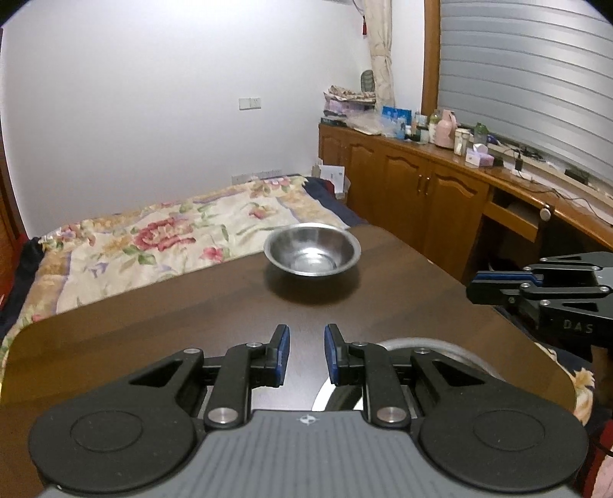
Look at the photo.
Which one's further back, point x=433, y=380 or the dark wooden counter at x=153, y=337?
The dark wooden counter at x=153, y=337
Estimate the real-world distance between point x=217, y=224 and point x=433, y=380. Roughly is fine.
Around 1.15 m
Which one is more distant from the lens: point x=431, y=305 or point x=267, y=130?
Point x=267, y=130
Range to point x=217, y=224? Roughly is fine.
Around 1.13 m
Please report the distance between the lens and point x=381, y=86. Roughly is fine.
Around 1.79 m
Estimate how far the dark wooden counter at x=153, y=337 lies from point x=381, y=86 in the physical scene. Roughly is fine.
Around 2.20 m
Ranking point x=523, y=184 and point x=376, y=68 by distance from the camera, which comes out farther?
Point x=376, y=68
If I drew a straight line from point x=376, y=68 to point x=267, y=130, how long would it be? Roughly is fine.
Around 0.98 m
